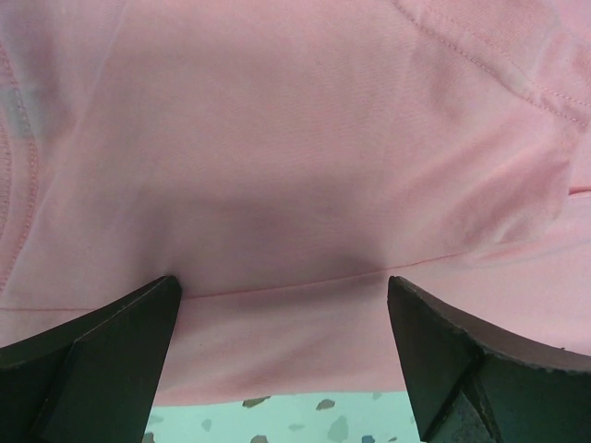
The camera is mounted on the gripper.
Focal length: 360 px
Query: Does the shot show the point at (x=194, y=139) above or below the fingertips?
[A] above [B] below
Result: A
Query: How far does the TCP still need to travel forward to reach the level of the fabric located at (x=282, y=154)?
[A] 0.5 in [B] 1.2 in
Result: B
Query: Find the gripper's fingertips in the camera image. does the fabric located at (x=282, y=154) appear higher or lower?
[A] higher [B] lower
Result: A
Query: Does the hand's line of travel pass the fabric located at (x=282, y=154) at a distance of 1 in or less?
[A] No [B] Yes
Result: A
